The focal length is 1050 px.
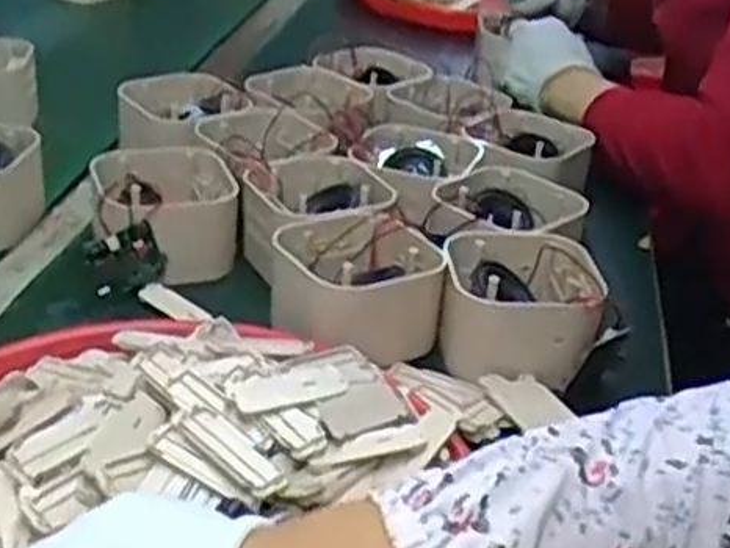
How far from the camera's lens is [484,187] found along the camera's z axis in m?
0.715

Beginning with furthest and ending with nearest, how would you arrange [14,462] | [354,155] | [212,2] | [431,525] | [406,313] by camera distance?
[212,2], [354,155], [406,313], [14,462], [431,525]

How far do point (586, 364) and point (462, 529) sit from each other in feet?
0.941

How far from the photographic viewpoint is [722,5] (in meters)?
0.897

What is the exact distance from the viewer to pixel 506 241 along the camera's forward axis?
652 mm

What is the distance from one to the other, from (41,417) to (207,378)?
0.078 metres

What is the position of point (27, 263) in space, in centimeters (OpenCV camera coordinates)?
(-22.2, -0.7, 68.8)

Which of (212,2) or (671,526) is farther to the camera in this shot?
(212,2)

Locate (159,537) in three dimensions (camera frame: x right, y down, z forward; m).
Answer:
(-0.067, 0.085, 0.336)

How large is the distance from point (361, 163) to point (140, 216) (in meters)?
0.167

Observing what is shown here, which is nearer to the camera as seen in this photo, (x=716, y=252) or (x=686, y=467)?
(x=686, y=467)

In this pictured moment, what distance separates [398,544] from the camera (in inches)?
12.20

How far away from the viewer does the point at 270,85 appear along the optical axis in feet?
2.783

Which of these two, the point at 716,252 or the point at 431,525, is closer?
the point at 431,525

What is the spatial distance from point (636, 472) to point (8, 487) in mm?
258

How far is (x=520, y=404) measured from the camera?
0.568m

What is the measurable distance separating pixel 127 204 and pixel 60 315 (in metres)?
0.080

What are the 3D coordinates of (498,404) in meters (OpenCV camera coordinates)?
(0.073, 0.071, 0.567)

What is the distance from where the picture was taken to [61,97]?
1323 millimetres

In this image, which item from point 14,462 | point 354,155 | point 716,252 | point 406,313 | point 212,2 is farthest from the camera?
point 212,2

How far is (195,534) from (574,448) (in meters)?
0.125

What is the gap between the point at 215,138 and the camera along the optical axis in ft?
2.450

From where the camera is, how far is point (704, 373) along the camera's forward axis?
3.177 ft
